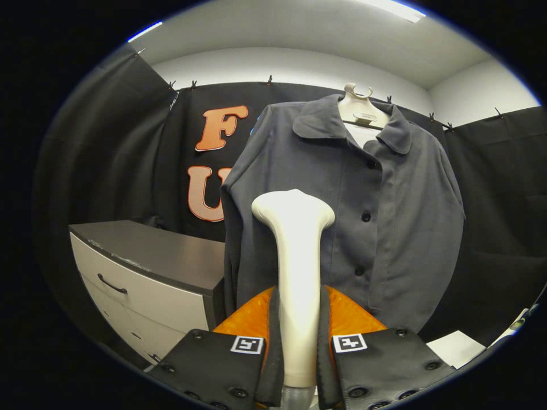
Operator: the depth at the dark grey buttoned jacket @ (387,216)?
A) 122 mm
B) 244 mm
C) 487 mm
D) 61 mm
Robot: B) 244 mm
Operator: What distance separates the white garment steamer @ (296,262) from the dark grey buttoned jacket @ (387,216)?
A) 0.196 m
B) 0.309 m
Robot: A) 0.196 m
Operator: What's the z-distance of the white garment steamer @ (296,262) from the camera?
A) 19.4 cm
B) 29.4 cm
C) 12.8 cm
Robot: C) 12.8 cm
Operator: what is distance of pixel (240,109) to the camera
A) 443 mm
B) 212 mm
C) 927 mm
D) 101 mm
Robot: C) 927 mm
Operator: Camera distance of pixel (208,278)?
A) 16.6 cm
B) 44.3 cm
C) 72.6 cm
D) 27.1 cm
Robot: D) 27.1 cm
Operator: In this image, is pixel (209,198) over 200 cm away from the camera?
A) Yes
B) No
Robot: B) No
